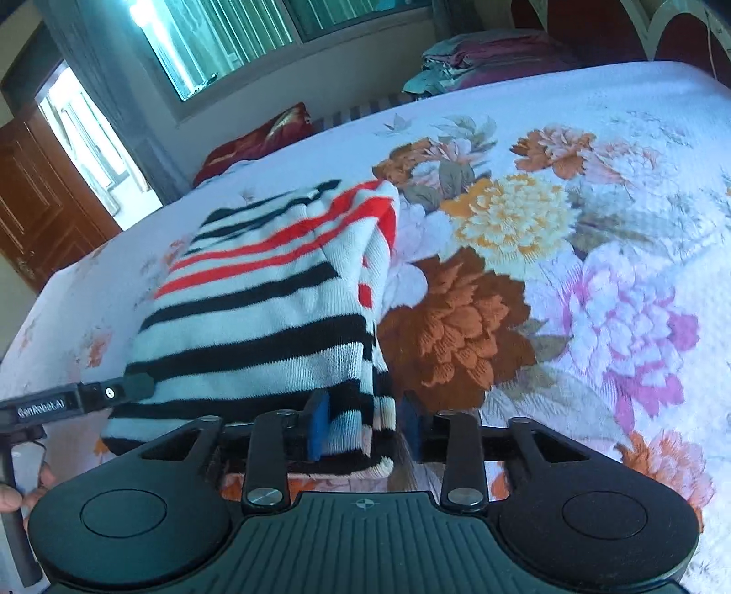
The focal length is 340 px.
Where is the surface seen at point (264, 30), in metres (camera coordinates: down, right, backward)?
(-1.642, -0.572, -1.384)

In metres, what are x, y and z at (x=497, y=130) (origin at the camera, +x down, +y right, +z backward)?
(-0.217, 0.157, -0.336)

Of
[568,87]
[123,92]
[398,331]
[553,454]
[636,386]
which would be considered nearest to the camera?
[553,454]

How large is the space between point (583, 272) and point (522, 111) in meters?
0.290

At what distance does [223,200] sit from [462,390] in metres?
0.476

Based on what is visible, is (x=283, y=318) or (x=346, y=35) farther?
(x=346, y=35)

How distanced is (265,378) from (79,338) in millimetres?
505

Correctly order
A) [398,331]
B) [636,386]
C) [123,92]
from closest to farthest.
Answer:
1. [636,386]
2. [398,331]
3. [123,92]

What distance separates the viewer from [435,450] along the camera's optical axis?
0.089m

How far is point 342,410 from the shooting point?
0.451ft

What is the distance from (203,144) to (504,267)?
2.072 m

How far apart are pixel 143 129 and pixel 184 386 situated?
6.966 feet

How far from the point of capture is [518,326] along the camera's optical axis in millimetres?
185

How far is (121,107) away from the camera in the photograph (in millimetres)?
1316

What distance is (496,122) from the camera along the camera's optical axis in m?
0.349

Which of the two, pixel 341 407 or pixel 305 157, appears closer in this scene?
pixel 341 407

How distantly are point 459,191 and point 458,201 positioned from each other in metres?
0.016

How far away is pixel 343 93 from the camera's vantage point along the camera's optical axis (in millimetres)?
1554

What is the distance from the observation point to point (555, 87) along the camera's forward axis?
1.162 feet

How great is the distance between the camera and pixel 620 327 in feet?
0.512

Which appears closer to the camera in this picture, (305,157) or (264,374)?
(264,374)

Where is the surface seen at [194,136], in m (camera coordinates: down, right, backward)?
(-1.079, -1.016, -1.658)

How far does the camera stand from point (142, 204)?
10.062 ft
